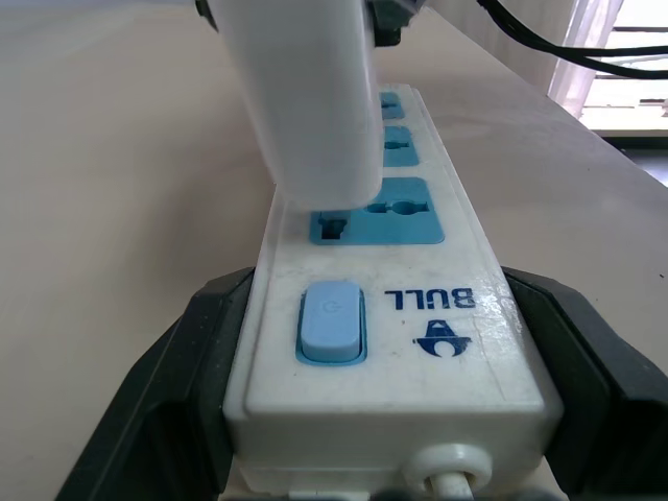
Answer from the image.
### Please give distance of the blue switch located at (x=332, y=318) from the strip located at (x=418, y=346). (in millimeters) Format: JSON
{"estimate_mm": 16}

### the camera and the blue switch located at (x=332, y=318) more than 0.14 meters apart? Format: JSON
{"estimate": false}

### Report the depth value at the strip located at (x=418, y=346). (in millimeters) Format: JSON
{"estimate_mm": 75}

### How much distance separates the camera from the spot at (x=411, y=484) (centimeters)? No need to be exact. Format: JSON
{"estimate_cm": 7}

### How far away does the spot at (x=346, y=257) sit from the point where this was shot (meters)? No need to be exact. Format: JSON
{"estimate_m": 0.09}

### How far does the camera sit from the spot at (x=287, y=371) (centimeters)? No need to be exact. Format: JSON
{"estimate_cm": 7}

